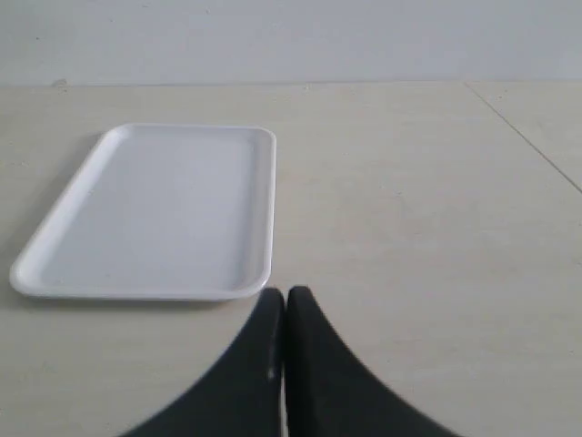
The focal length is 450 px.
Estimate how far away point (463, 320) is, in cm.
32.9
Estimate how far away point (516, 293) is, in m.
0.351
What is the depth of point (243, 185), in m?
0.453
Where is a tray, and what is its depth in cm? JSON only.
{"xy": [162, 218], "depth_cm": 40.8}
